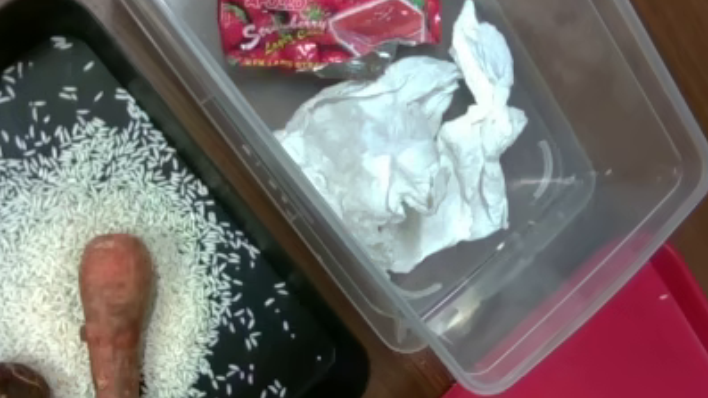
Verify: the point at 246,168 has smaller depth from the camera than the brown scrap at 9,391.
no
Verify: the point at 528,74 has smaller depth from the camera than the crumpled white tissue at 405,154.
no
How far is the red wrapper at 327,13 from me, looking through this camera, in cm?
~33.7 cm
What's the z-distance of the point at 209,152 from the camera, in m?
~0.337 m
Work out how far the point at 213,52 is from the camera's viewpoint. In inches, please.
~13.1 in
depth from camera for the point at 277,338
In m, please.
~0.345 m
